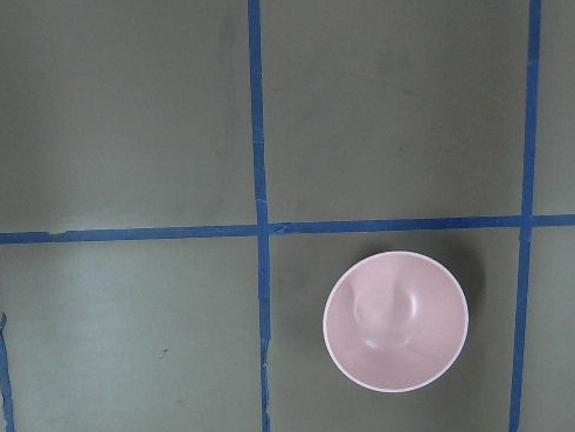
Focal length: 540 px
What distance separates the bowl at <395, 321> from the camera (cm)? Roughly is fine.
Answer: 49
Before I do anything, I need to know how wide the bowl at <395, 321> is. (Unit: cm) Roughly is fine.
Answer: 12
